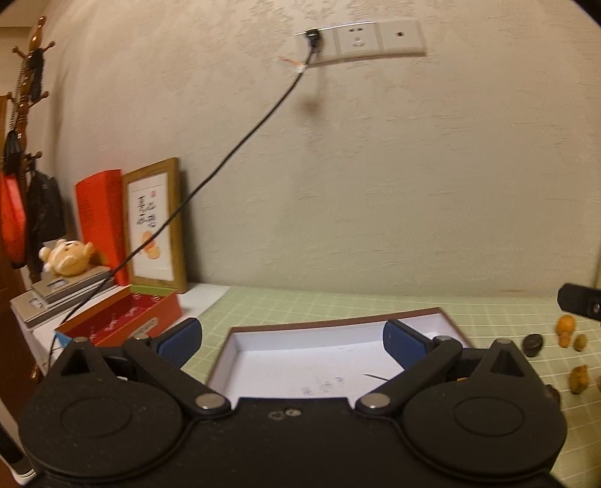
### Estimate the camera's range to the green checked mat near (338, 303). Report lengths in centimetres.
53 cm

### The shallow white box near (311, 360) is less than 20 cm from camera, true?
no

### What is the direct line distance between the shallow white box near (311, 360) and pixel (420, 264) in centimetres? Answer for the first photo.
30 cm

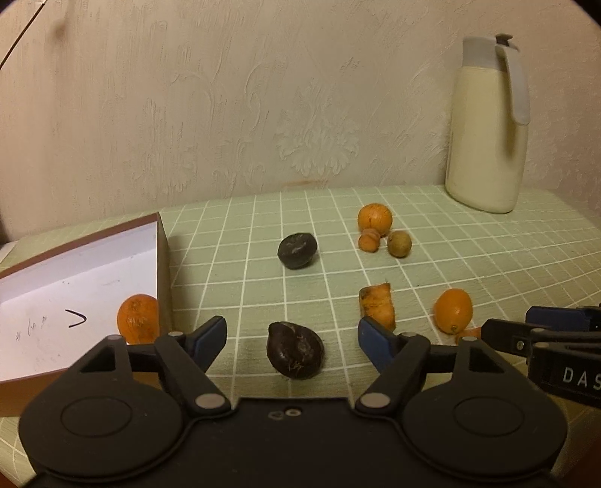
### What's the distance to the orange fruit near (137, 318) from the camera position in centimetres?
17 cm

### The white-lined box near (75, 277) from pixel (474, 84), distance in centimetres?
58 cm

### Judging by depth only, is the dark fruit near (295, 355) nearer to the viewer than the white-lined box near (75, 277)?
yes

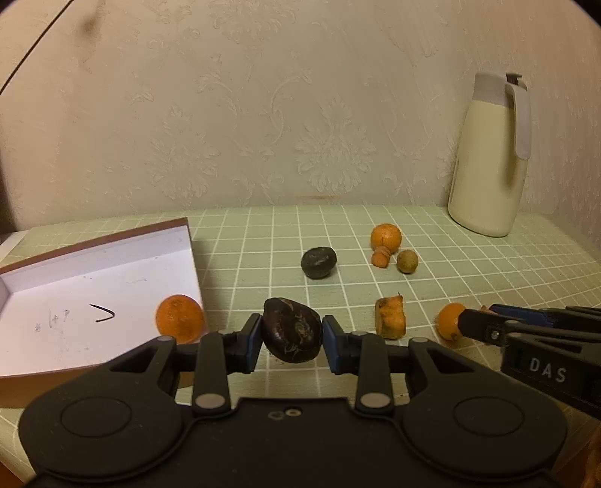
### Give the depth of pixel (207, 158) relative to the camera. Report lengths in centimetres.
43 cm

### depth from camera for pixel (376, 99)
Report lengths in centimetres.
39 cm

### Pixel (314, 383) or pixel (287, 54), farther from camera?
pixel (287, 54)

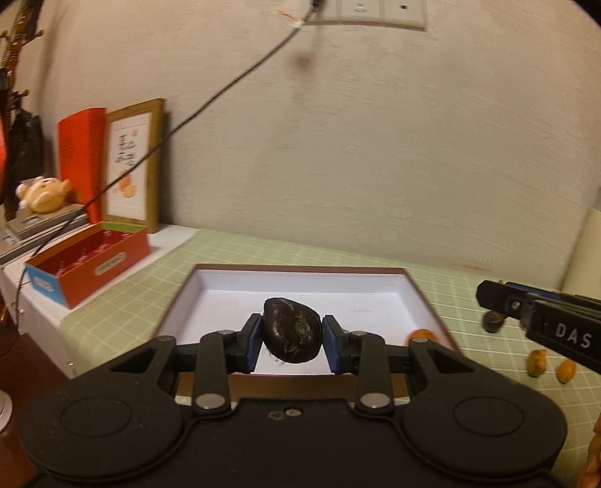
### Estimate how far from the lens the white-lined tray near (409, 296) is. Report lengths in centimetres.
39 cm

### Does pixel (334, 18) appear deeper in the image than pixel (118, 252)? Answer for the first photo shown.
no

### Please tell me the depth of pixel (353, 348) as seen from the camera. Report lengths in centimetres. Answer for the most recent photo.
10 cm

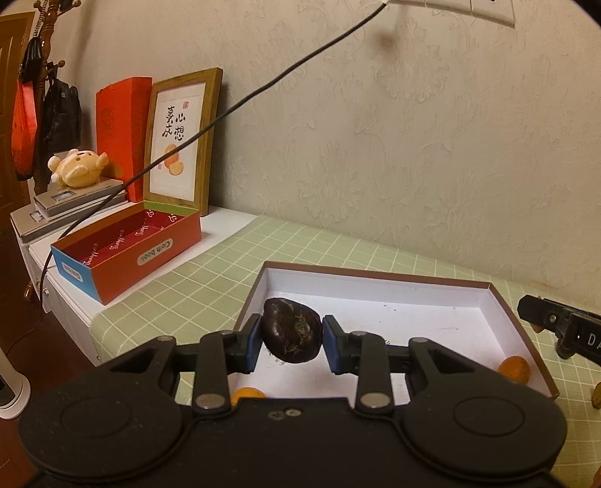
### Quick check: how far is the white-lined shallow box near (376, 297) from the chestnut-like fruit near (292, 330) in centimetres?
25 cm

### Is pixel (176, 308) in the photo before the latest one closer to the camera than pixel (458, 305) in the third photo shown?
no

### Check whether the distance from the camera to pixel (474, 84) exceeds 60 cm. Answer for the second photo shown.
no

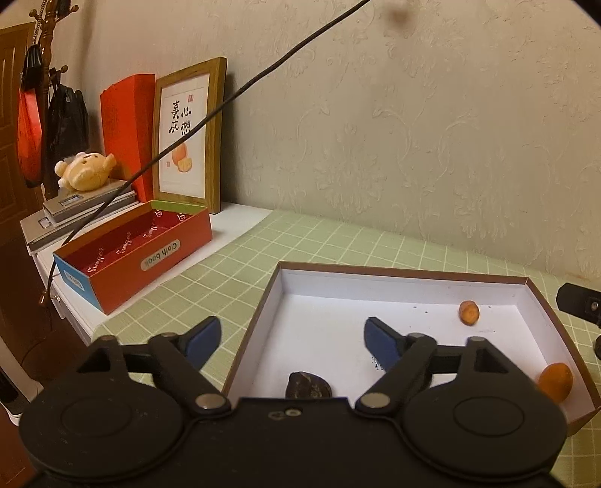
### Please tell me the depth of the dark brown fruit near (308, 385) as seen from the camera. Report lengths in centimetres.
20 cm

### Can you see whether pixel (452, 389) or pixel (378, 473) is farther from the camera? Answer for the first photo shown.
pixel (452, 389)

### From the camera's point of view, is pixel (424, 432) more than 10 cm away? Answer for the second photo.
no

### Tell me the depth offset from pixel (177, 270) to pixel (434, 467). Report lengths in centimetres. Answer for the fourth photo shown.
-44 cm

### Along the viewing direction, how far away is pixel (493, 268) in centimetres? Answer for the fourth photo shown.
50 cm

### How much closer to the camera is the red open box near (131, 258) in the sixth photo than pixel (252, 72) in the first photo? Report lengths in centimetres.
20 cm

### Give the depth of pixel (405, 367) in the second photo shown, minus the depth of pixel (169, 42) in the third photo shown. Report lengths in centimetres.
-24 cm

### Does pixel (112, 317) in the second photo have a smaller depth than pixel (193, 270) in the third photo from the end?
yes

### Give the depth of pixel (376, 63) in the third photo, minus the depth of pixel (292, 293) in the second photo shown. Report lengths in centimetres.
12 cm

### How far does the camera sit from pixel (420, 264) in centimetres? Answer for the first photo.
52 cm

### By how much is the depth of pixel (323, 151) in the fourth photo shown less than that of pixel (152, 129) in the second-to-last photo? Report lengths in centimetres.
10 cm

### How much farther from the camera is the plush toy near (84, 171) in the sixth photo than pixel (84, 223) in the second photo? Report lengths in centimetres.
18 cm

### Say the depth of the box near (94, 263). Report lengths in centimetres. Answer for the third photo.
30 cm

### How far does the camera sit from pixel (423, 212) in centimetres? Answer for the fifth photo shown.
48 cm

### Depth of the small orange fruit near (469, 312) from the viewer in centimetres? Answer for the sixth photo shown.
26 cm

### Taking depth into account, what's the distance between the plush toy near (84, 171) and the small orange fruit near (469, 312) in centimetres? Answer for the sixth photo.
89 cm

